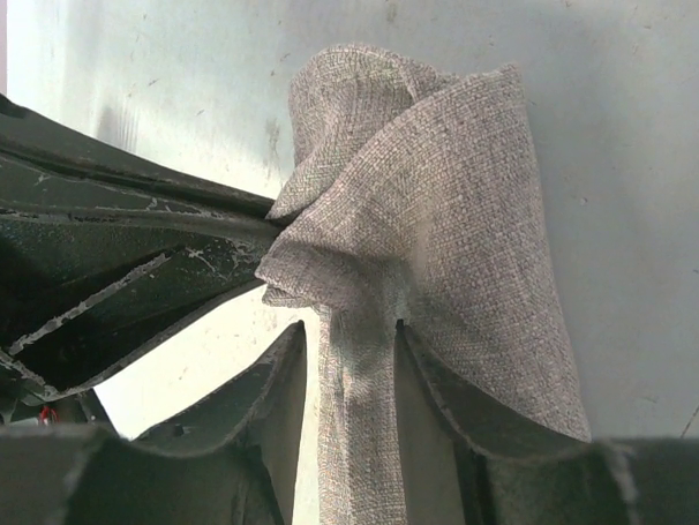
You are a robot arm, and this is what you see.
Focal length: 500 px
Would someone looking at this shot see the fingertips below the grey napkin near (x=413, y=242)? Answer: yes
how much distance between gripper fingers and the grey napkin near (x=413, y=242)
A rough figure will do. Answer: 4 centimetres
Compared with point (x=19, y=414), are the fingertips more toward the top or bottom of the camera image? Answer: top
